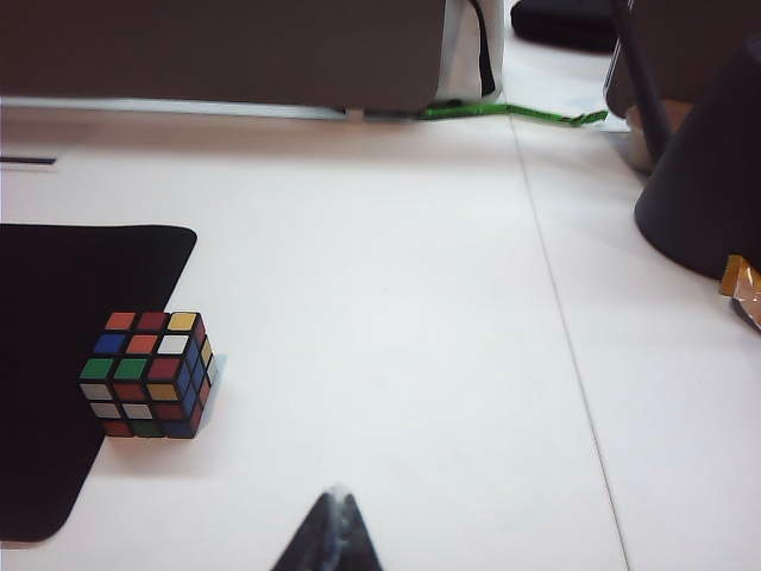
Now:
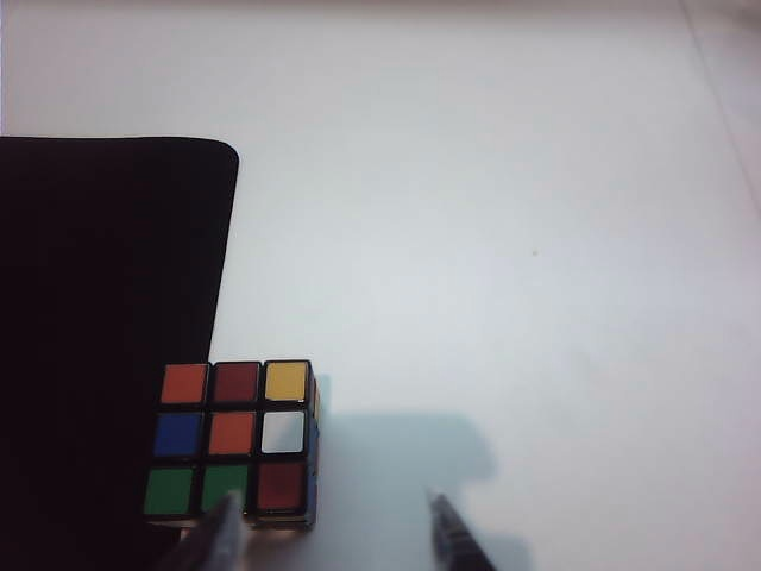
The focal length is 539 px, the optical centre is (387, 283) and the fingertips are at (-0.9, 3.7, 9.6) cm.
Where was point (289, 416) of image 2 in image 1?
[179, 337]
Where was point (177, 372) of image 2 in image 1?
[118, 315]
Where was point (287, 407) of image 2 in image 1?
[179, 333]
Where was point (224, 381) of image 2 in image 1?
[144, 320]
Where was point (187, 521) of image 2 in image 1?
[104, 385]
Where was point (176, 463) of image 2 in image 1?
[105, 356]
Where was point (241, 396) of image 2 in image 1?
[153, 327]
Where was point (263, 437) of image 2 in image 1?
[160, 346]
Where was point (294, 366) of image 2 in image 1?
[188, 314]
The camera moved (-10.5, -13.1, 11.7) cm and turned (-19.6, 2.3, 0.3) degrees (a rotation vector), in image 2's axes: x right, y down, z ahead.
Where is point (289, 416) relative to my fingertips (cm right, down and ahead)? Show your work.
Match in image 1: (179, 337)
Lens distortion: small
Corrected for the turn = (179, 337) rotated by (19.6, -2.3, -0.3) degrees = (148, 150)
Disparity in y = 150 - 416 = -266 px
Pixels from centre = 150 - 283 = -133 px
Depth = (focal length * move down - pixels from centre * move ahead) / disparity = (539 * (-13.1) - (-133) * 11.7) / (-266) = (-7060.9 - (-1556.1)) / (-266) = -5504.8 / (-266) = 20.7 cm
Right of the camera = (x - centre x) * depth / focal length = (289 - 387) * 20.7 / 539 = -3.8 cm
Down from the camera = (y - centre y) * depth / focal length = (416 - 283) * 20.7 / 539 = 5.1 cm
From the fingertips = (right, down, depth) - fingertips = (-3.8, 5.1, 20.7) - (-0.9, 3.7, 9.6) = (-2.9, 1.4, 11.1) cm
Would closing now pinch that exact spot? no
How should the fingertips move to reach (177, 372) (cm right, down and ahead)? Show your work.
Match in image 1: (118, 315)
Lens distortion: small
Corrected for the turn = (118, 315) rotated by (19.6, -2.3, -0.3) degrees = (79, 127)
Disparity in y = 127 - 372 = -245 px
Pixels from centre = 127 - 283 = -156 px
Depth = (focal length * move down - pixels from centre * move ahead) / disparity = (539 * (-13.1) - (-156) * 11.7) / (-245) = (-7060.9 - (-1825.2)) / (-245) = -5235.7 / (-245) = 21.4 cm
Right of the camera = (x - centre x) * depth / focal length = (177 - 387) * 21.4 / 539 = -8.3 cm
Down from the camera = (y - centre y) * depth / focal length = (372 - 283) * 21.4 / 539 = 3.5 cm
From the fingertips = (right, down, depth) - fingertips = (-8.3, 3.5, 21.4) - (-0.9, 3.7, 9.6) = (-7.4, -0.2, 11.8) cm
Would closing now pinch that exact spot? no
